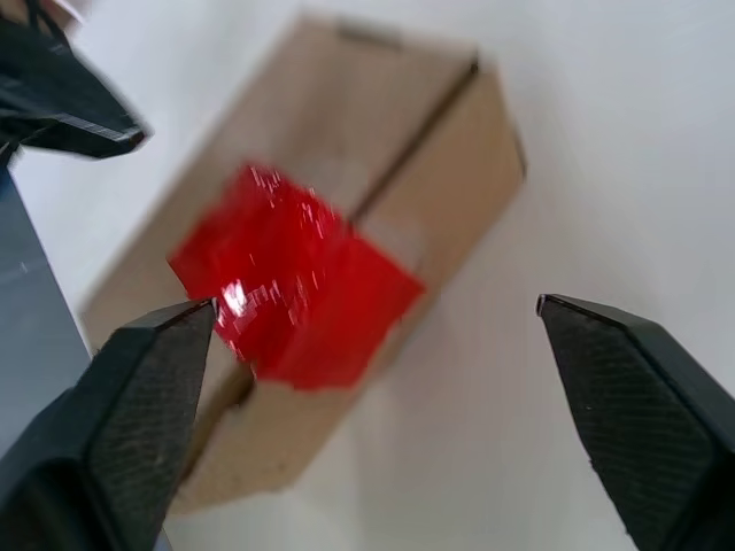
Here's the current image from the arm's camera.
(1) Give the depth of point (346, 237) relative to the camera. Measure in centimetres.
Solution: 11.2
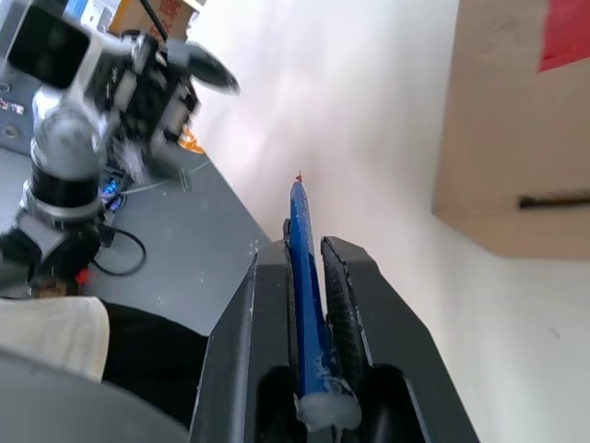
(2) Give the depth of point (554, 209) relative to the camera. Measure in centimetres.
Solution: 10.8
